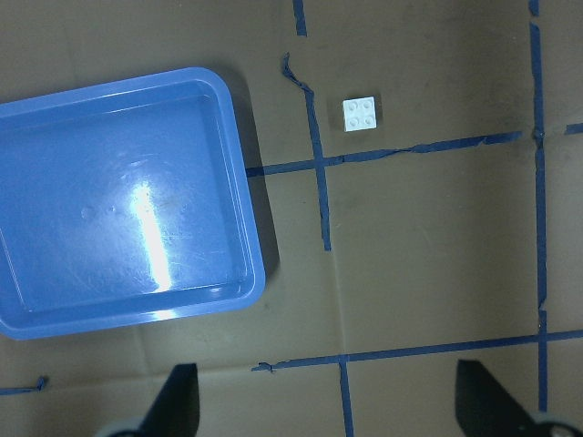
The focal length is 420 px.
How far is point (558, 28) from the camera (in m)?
0.428
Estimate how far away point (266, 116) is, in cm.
46.0
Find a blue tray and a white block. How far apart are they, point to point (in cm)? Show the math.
Blue tray: pixel (128, 223), depth ≈ 49.2 cm
White block: pixel (359, 113), depth ≈ 43.5 cm
Difference across the image ≈ 28.3 cm
Depth difference = 49.2 - 43.5 = 5.7 cm
Distance = √(difference across the image² + depth difference²) = √(28.3² + 5.7²) = 28.9 cm
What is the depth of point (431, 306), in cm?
49.4
